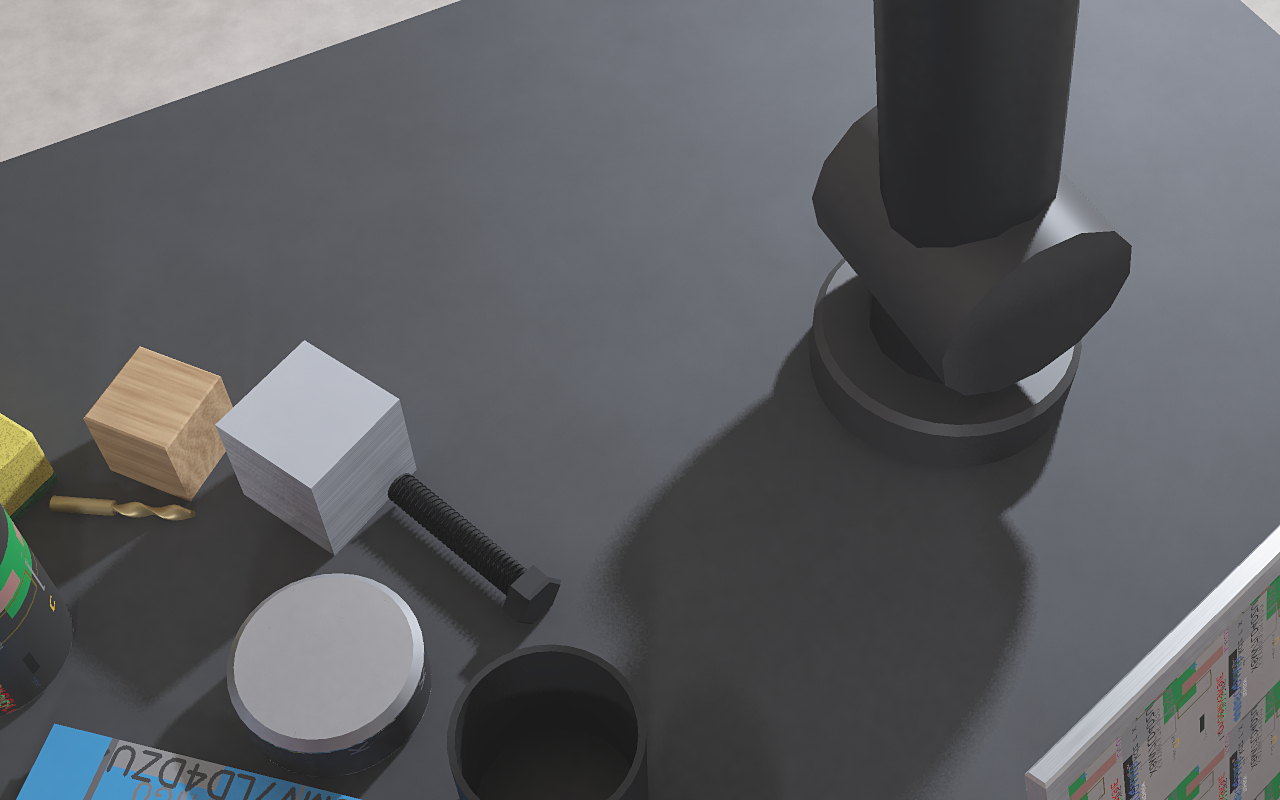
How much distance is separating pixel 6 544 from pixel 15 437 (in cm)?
10.7

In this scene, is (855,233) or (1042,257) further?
(855,233)

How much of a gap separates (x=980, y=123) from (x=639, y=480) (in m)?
0.255

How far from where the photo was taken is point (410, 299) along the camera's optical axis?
83.9cm

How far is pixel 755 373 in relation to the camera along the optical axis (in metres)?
0.806

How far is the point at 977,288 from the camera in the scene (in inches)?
26.13

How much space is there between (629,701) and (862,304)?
0.260 metres

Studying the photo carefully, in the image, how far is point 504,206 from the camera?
87.6cm

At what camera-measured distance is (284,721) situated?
2.173ft

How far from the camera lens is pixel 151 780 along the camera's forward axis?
670mm

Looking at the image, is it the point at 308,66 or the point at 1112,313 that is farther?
the point at 308,66

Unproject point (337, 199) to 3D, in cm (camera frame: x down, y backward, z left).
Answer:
(-11.2, -88.1, 16.8)

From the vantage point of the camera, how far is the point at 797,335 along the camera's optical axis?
2.690 feet

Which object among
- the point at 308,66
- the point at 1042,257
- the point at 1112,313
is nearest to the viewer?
the point at 1042,257

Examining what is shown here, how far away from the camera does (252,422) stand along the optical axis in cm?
72.2

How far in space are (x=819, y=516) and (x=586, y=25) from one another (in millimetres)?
369

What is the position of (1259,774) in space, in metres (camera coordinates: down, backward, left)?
(0.132, -0.559, -0.219)

